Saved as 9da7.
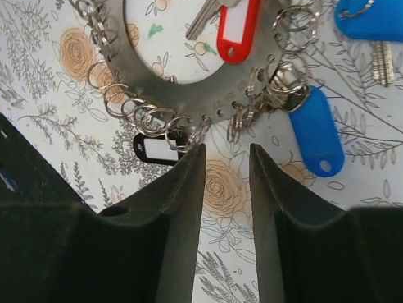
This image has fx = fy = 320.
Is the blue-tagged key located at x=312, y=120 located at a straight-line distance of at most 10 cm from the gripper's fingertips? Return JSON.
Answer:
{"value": true}
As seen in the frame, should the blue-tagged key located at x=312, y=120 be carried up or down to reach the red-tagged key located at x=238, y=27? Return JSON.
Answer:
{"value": "up"}
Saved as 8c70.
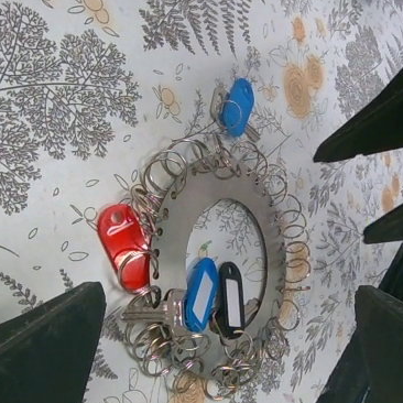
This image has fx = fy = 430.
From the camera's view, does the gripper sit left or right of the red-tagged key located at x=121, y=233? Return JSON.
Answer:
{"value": "right"}
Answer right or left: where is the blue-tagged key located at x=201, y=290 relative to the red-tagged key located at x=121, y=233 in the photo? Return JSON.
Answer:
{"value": "right"}
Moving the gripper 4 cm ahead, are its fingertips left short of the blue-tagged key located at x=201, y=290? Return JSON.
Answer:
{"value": true}
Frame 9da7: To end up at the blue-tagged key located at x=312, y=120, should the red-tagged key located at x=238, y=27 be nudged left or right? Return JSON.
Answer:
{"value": "right"}
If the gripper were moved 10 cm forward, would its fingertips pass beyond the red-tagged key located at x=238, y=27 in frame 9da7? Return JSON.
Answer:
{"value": true}
